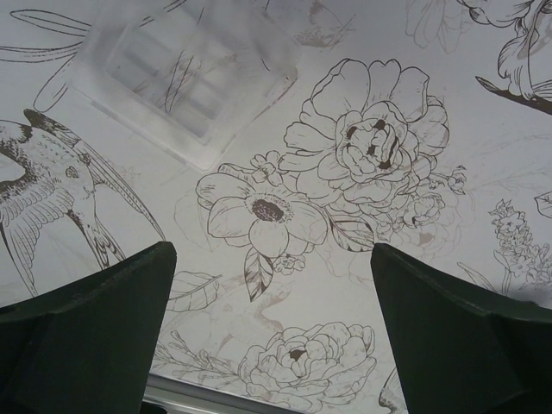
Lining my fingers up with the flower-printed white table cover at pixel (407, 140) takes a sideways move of 94mm right.
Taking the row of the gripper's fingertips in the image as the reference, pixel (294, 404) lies below it.
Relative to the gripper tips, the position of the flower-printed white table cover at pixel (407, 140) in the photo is higher.
